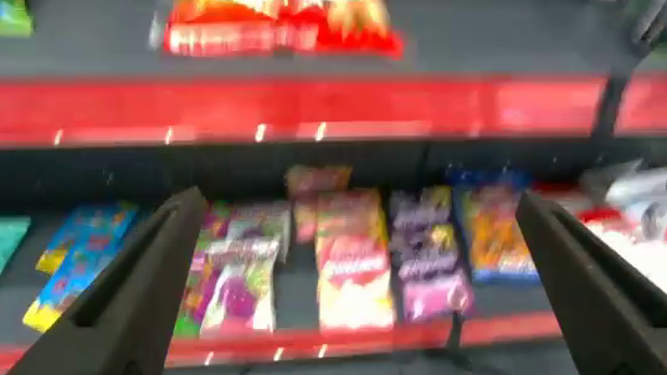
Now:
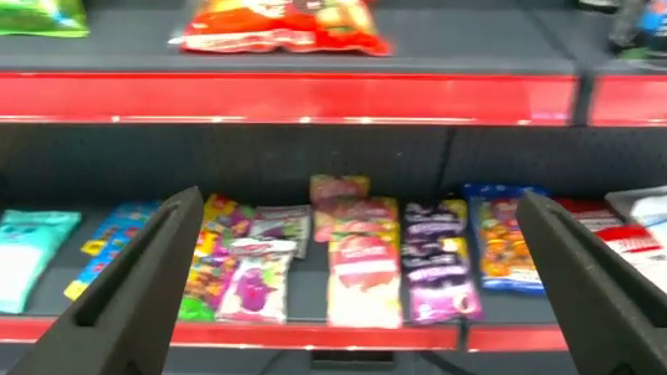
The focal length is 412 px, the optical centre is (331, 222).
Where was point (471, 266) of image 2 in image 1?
[460, 258]
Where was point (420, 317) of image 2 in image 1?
[414, 315]
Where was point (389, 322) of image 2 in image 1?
[382, 322]
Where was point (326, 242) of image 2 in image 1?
[310, 242]
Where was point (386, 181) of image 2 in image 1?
[367, 169]
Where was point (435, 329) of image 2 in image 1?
[429, 326]
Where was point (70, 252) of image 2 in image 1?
[22, 268]
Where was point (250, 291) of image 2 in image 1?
[235, 299]
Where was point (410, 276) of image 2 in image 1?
[400, 273]
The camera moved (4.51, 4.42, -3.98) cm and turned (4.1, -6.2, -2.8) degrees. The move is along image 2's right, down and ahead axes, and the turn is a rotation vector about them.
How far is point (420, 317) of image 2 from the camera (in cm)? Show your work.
Same point in image 1: (414, 315)
Lens distortion: small
With the camera's turn undone = (414, 315) rotated by (-4.1, 6.2, 2.8) degrees = (458, 355)
Shift in x = 458 - 420 = 38 px
Pixels from centre = 458 - 331 = 127 px
Depth = (focal length * move right - pixels from centre * move ahead) / shift = (412 * 4.51 - 127 * (-3.98)) / 38 = (1858.12 - (-505.46)) / 38 = 2363.58 / 38 = 62.2 cm
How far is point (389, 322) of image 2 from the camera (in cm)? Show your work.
Same point in image 1: (382, 322)
Lens distortion: small
With the camera's turn undone = (382, 322) rotated by (-4.1, 6.2, 2.8) degrees = (424, 360)
Shift in y = 360 - 322 = 38 px
Pixels from centre = 360 - 222 = 138 px
Depth = (focal length * move down - pixels from centre * move ahead) / shift = (412 * 4.42 - 138 * (-3.98)) / 38 = (1821.04 - (-549.24)) / 38 = 2370.28 / 38 = 62.4 cm
